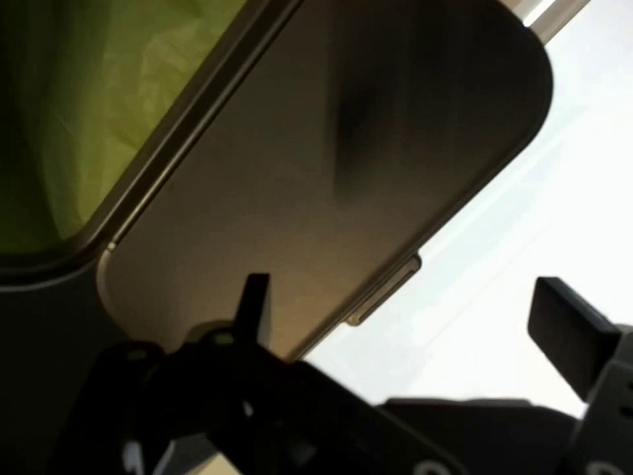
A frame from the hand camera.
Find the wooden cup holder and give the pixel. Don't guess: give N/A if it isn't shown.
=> N/A
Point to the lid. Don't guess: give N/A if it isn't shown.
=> 293,164
